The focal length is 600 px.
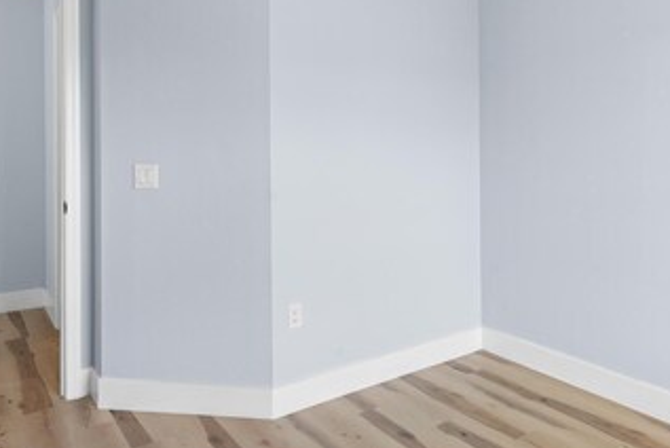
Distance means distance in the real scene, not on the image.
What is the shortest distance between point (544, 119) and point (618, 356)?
1.22 metres

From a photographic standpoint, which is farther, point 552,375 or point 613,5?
point 552,375

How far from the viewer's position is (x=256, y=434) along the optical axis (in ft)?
8.81

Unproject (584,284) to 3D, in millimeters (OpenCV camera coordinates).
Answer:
(1256, 293, 2954)

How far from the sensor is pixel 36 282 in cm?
455

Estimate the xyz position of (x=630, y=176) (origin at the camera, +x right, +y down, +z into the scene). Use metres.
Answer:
(1.39, -0.23, 2.68)

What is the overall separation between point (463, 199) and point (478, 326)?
0.77m

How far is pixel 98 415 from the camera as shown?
288cm

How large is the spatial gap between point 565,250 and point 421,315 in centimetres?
85

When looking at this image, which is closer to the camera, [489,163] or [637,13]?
[637,13]

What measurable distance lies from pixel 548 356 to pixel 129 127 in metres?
2.39

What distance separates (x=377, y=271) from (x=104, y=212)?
4.39ft

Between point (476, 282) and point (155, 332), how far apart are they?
5.90ft

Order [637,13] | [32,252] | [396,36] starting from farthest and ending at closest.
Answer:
[32,252]
[396,36]
[637,13]

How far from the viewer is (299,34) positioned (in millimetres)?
2711

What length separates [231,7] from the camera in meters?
2.63

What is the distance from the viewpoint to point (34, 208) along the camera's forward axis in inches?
177

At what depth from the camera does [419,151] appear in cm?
322

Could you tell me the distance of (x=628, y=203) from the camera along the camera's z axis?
2.71 m

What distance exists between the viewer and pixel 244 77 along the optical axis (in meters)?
2.67

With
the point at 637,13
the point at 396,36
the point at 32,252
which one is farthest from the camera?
the point at 32,252

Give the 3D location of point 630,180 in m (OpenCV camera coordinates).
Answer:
(1.39, -0.21, 2.68)
